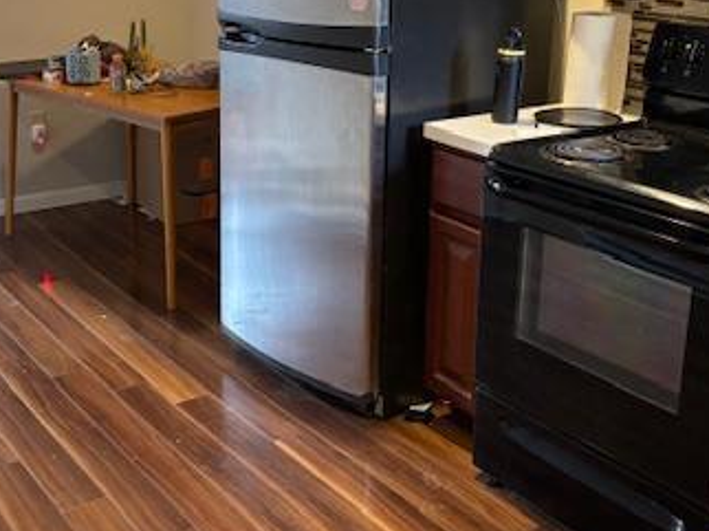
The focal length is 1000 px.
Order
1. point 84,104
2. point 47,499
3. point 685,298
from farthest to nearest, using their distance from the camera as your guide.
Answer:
point 84,104
point 47,499
point 685,298

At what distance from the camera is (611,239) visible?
84.9 inches

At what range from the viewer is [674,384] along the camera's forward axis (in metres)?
2.12

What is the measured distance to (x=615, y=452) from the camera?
227 cm

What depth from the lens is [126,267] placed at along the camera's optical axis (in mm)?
4123

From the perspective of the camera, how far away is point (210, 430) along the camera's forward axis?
2.90m

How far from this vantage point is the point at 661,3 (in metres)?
2.76

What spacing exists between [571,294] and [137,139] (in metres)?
3.02

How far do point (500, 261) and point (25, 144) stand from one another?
3016mm

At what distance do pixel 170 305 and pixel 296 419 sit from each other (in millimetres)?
933

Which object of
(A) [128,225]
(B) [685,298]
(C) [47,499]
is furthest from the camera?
(A) [128,225]

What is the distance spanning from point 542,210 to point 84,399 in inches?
60.8

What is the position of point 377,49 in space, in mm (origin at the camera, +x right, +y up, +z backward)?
(61, 562, -2581)

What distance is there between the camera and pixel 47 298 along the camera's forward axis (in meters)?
3.80

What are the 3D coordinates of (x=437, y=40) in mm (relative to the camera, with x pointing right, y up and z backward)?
(225, 610, -2691)

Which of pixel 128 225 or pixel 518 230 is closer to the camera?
pixel 518 230

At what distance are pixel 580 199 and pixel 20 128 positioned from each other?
3.26 metres

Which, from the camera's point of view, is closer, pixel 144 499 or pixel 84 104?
pixel 144 499

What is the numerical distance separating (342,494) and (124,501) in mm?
548

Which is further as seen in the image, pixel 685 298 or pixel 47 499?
pixel 47 499

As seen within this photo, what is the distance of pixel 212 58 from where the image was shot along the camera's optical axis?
4.89 metres

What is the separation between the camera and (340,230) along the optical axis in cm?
283

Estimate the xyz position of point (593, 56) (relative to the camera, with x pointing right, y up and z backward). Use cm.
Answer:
(65, 57, -273)
